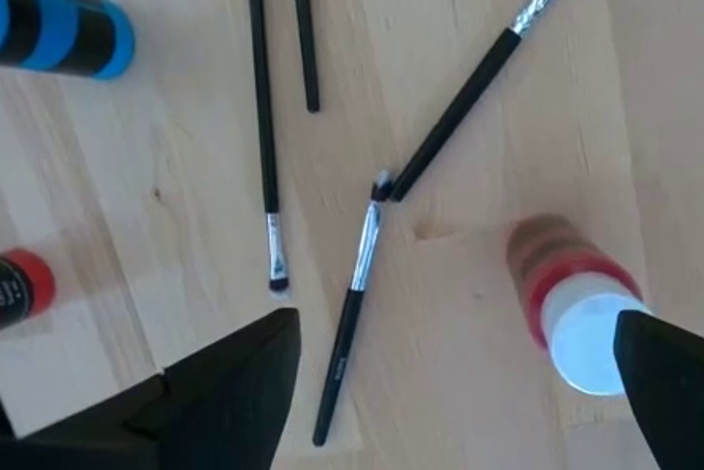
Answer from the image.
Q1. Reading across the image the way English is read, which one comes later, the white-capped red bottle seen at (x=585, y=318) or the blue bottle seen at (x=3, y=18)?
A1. the white-capped red bottle

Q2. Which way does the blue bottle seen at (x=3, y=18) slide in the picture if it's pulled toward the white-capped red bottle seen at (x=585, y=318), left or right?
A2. right

